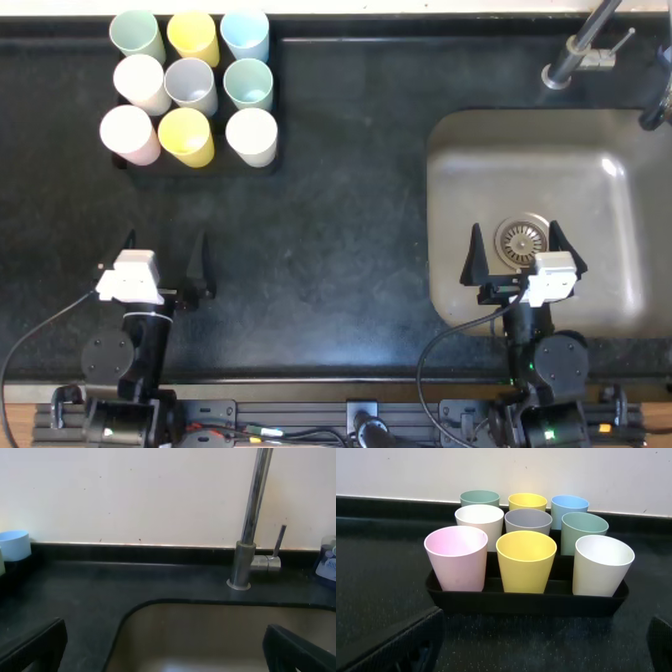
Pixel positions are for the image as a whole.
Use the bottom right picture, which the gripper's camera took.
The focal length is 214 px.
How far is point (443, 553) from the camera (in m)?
0.277
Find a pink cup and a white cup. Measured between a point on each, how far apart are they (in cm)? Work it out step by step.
Pink cup: at (456, 556), depth ≈ 23.7 cm
White cup: at (601, 564), depth ≈ 24.3 cm
Difference in the image plane ≈ 16.2 cm
Depth difference = 24.3 - 23.7 = 0.6 cm
Total distance = sqrt(difference in the image plane^2 + depth difference^2) = sqrt(16.2^2 + 0.6^2) = 16.2 cm
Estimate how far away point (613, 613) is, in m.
0.285
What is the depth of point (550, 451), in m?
0.415
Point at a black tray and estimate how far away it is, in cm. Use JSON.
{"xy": [526, 603], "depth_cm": 26.8}
